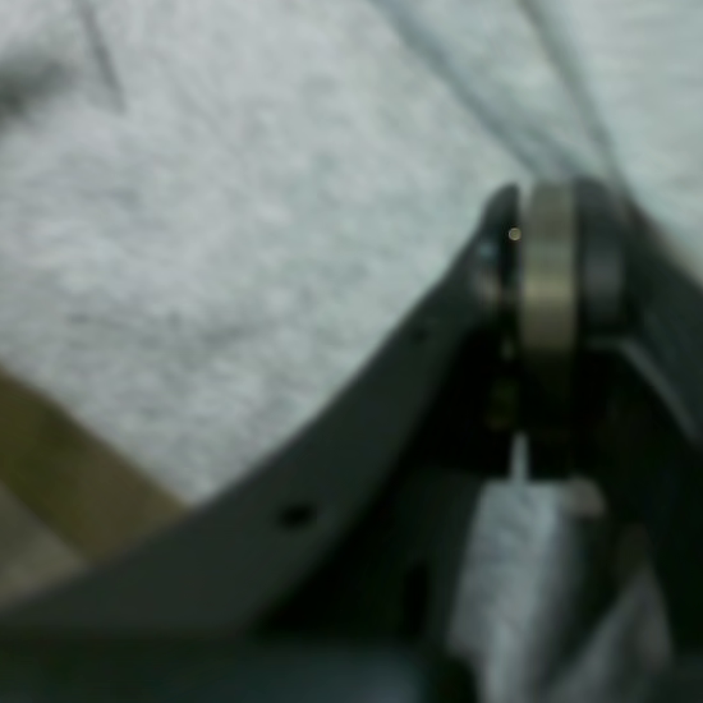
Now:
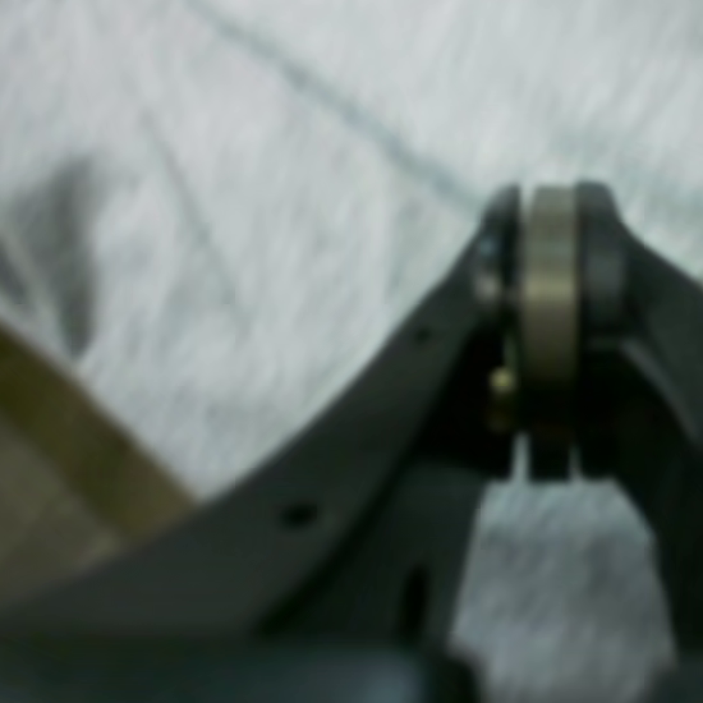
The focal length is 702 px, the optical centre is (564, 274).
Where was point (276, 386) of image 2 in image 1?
[164, 282]
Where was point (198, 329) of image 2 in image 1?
[57, 219]
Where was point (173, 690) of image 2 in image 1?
on the gripper
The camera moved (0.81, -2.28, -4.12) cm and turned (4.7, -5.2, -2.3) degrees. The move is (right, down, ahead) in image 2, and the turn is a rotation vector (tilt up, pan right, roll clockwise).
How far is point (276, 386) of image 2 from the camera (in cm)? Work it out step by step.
In image 1: (164, 282)
Lens distortion: small
Without the rotation = (164, 282) rotated by (-4.7, 5.2, 2.3) degrees = (242, 324)
Parallax in y = 324 - 386 = -62 px
Pixels from centre = 324 - 274 = 50 px
Depth = (focal length · move down - pixels from centre · move ahead) / parallax = (702 · (-2.28) - 50 · (-4.12)) / (-62) = (-1600.56 - (-206)) / (-62) = -1394.56 / (-62) = 22.5 cm
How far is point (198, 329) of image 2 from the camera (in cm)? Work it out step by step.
In image 1: (57, 219)
Lens distortion: small
Without the rotation = (57, 219) rotated by (-4.7, 5.2, 2.3) degrees = (151, 260)
Parallax in y = 260 - 329 = -69 px
Pixels from centre = 260 - 274 = -14 px
Depth = (focal length · move down - pixels from centre · move ahead) / parallax = (702 · (-2.28) - (-14) · (-4.12)) / (-69) = (-1600.56 - 57.68) / (-69) = -1658.24 / (-69) = 24.0 cm
